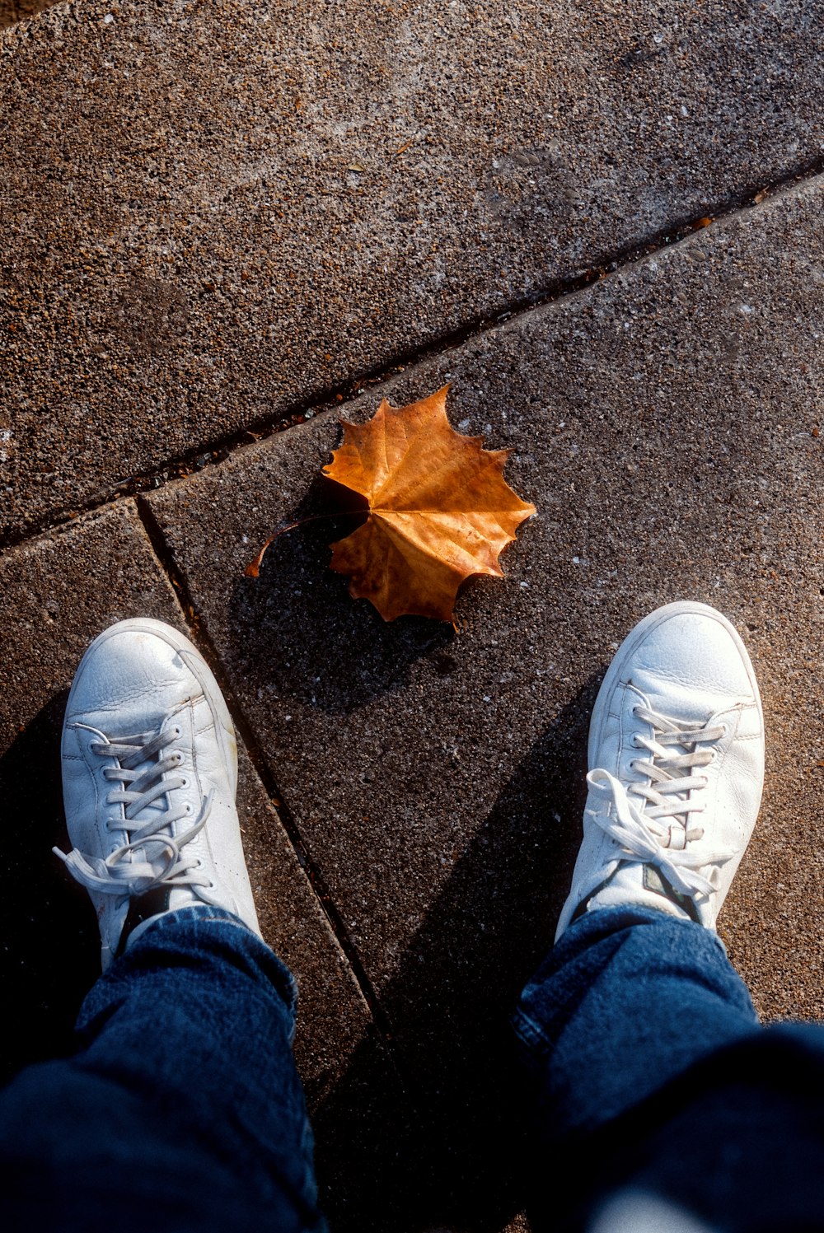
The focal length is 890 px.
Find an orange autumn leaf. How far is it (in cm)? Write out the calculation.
Position in the image: (422, 510)
Edge pixels: (419, 403), (424, 615)
Size in the image = √((424 − 419)² + (615 − 403)²) = 212 px
Real size ≈ 13.4 cm
Depth = focal length × real size ÷ size in the image = 890 × 13.4 ÷ 212 = 56.3 cm
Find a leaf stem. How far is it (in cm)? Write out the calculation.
Position in the image: (292, 526)
Edge pixels: (243, 571), (359, 510)
Size in the image = √((359 − 243)² + (571 − 510)²) = 131 px
Real size ≈ 8.6 cm
Depth = focal length × real size ÷ size in the image = 890 × 8.6 ÷ 131 = 58.4 cm
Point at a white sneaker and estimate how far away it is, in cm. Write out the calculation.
Position in the image: (151, 783)
Edge pixels: (136, 620), (163, 912)
Size in the image = √((163 − 136)² + (912 − 620)²) = 293 px
Real size ≈ 18.6 cm
Depth = focal length × real size ÷ size in the image = 890 × 18.6 ÷ 293 = 56.5 cm
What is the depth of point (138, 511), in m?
0.591
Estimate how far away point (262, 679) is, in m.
0.589
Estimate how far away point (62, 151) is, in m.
0.592
